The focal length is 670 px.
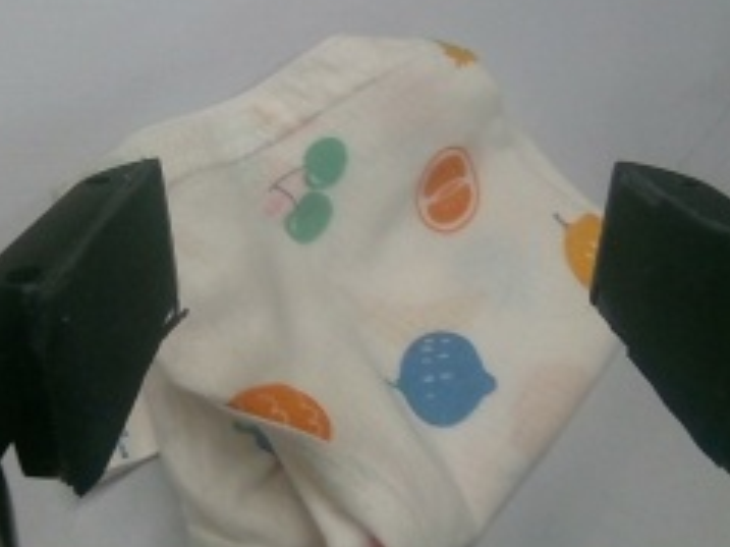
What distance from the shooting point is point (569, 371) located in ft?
0.66

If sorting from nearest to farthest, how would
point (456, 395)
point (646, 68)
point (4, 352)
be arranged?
1. point (4, 352)
2. point (456, 395)
3. point (646, 68)

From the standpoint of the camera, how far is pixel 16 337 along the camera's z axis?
0.242ft

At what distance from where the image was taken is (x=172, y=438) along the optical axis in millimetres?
164

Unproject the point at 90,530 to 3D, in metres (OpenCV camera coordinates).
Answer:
(-0.070, 0.065, 0.165)

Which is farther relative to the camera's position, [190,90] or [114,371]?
[190,90]

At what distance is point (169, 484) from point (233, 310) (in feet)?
0.17

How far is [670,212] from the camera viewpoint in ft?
0.31

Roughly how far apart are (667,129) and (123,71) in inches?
8.39

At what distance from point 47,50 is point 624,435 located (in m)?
0.23

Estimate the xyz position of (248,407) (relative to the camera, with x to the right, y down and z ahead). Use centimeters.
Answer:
(-2.6, 3.0, 14.9)

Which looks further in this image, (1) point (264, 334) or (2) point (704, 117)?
(2) point (704, 117)

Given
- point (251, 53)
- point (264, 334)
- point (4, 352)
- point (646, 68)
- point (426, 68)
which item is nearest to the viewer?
point (4, 352)

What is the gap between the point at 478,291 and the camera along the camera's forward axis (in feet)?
0.68

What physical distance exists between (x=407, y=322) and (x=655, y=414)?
8.7cm

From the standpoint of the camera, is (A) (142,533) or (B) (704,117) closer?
(A) (142,533)

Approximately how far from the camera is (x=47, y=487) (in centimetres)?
16.7

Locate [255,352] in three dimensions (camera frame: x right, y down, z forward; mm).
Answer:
(-26, 19, 158)

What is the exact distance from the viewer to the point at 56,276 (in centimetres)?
7.6

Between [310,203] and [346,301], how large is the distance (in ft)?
0.10

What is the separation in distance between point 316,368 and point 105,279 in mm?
85

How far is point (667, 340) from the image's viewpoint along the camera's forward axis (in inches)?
3.80

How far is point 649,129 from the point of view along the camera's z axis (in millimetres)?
271
